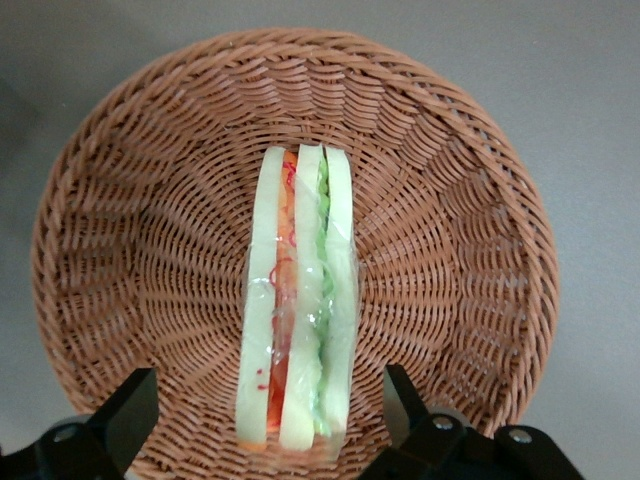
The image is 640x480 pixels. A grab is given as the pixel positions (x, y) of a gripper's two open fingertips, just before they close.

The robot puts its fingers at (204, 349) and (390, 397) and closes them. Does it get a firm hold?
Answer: Yes

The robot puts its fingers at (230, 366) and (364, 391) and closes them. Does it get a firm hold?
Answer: Yes

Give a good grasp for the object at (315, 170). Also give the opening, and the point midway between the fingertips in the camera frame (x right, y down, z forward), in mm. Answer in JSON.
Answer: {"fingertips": [[207, 370], [398, 354]], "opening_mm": 87, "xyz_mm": [-10, 52, 173]}

